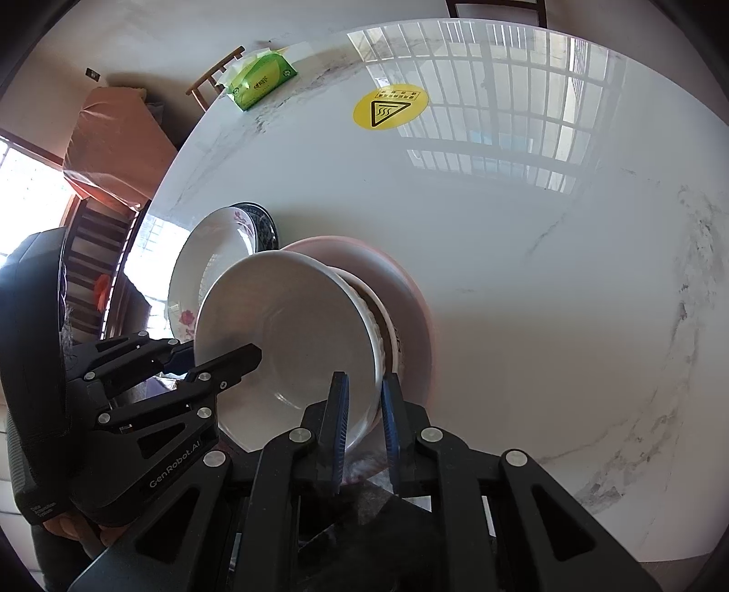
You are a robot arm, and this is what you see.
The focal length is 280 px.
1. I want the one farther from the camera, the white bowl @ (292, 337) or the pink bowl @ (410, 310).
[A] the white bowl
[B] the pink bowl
A
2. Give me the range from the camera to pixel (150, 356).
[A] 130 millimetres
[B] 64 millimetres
A
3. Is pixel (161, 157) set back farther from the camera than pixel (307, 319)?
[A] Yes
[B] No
A
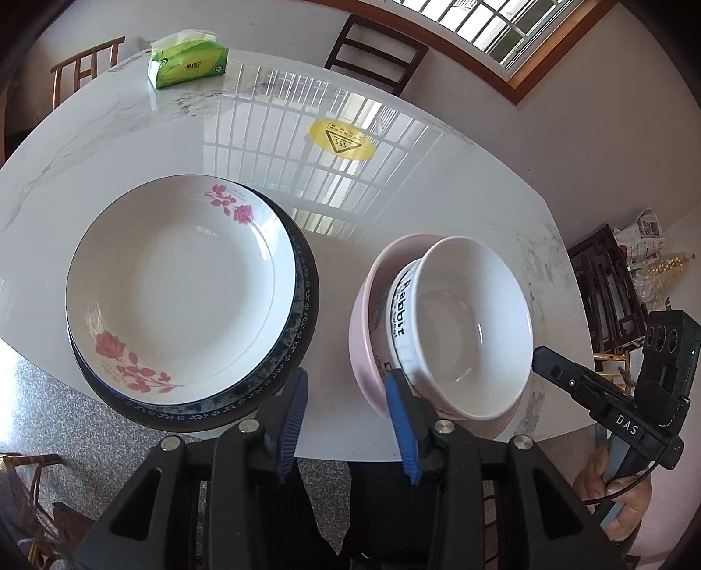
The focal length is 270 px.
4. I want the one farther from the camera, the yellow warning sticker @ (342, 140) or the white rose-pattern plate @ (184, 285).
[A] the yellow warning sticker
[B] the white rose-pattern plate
A
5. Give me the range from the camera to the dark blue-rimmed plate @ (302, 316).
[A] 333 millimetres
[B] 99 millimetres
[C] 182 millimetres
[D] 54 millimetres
C
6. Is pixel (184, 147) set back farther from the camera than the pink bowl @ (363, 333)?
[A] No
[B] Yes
B
